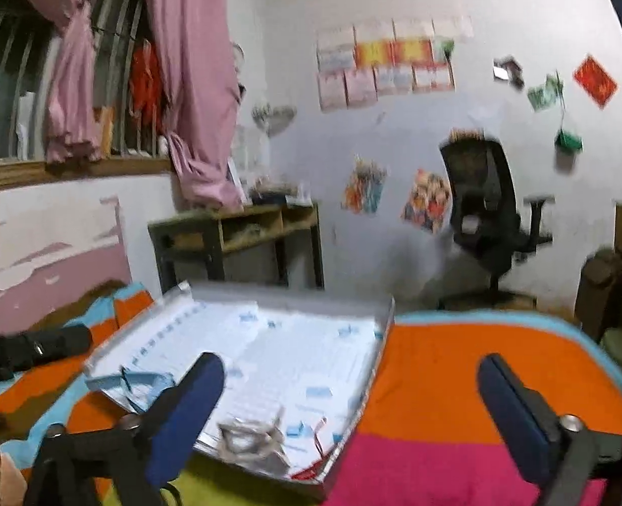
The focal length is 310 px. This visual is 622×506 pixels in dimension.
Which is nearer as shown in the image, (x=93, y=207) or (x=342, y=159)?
(x=93, y=207)

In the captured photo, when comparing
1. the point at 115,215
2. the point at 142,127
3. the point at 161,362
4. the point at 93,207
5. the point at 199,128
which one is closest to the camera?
the point at 161,362

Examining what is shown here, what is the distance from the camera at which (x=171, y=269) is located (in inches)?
51.58

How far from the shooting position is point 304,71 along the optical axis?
209.1 centimetres

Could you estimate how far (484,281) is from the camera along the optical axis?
1893mm

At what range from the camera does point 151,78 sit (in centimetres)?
118.4

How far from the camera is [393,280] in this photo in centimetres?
214.0

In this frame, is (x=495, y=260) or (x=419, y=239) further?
(x=419, y=239)

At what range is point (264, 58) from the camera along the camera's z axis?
218.2 cm

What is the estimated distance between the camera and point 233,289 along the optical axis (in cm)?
46.6

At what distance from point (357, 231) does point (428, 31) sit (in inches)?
63.52

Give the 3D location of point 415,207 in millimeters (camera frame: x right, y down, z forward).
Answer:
(700, -316, 1991)

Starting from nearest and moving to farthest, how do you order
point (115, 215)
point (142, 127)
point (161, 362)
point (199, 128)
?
point (161, 362), point (115, 215), point (142, 127), point (199, 128)

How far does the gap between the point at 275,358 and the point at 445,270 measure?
1921mm

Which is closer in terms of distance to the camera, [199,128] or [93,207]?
[93,207]

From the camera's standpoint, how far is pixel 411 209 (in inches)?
78.90

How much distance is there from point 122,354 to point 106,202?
3.137 feet

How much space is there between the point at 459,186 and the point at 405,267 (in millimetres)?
730

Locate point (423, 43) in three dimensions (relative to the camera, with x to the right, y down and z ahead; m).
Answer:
(0.744, -1.508, 1.730)

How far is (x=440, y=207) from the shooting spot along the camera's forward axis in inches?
75.92

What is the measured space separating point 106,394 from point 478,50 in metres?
2.473

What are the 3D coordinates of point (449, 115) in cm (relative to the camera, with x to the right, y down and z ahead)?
(90.1, -94.4, 178.4)

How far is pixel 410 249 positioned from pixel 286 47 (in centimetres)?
187.3
